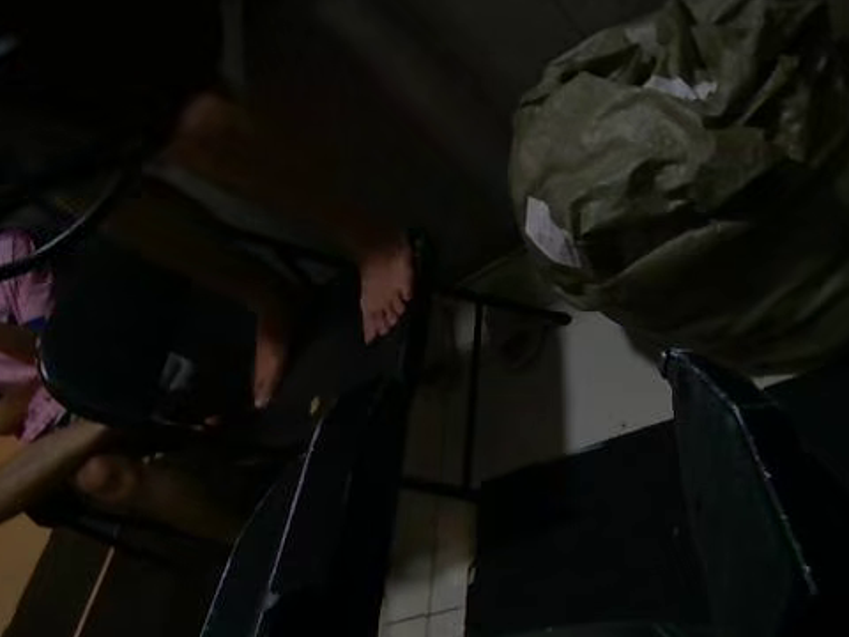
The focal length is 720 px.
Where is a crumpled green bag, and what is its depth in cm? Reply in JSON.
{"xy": [713, 177], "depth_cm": 81.3}
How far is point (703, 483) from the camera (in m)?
0.094
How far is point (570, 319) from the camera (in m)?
1.404
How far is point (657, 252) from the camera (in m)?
0.899
